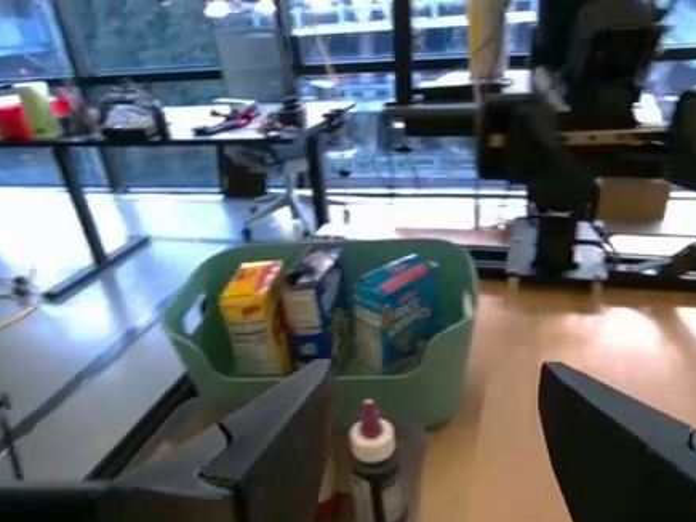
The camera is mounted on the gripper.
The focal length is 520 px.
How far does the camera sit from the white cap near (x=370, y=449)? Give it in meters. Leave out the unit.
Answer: 0.332
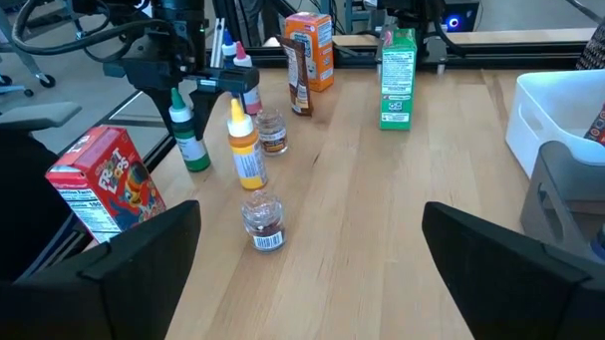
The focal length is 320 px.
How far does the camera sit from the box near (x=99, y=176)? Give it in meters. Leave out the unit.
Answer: 0.293
